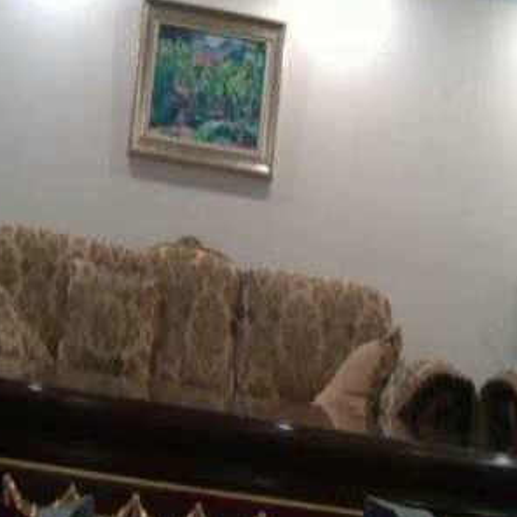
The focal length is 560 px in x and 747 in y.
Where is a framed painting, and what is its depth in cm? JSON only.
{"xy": [208, 63], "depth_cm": 307.6}
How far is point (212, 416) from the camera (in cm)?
96.3
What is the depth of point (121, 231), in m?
3.048
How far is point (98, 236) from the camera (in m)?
3.041
